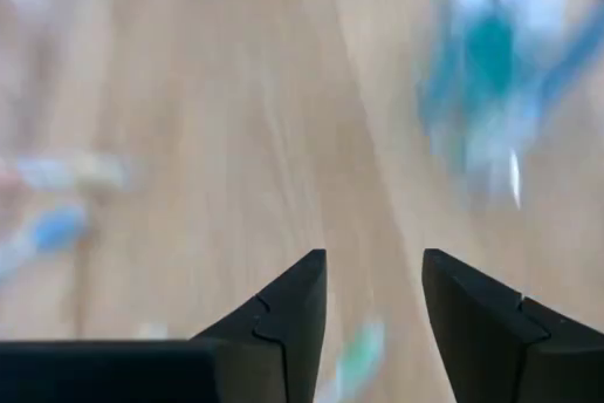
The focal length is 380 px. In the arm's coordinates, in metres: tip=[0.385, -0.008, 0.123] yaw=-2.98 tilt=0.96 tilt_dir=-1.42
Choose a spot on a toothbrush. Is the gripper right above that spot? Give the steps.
Toothbrush: at (357, 366)
Spot straight below the gripper: (352, 354)
Gap right in the picture ≈ 0.003 m
Gap up in the picture ≈ -0.007 m
Picture right, in the arm's axes = (cos(yaw), sin(yaw)) = (cos(-2.98), sin(-2.98)) = (-0.987, -0.161)
Picture up, in the arm's axes = (-sin(yaw), cos(yaw)) = (0.161, -0.987)
Move = gap right × picture right + gap up × picture up = 0.003 × (-0.987, -0.161) + (-0.007) × (0.161, -0.987) = (-0.004, 0.006) m
Goal = tip + move = (0.385, -0.008) + (-0.004, 0.006) = (0.381, -0.002) m
Length of the move = √((-0.004)² + 0.006²) = 0.007 m
Lined up (within 0.02 m)? 0.007 < 0.02, so yes
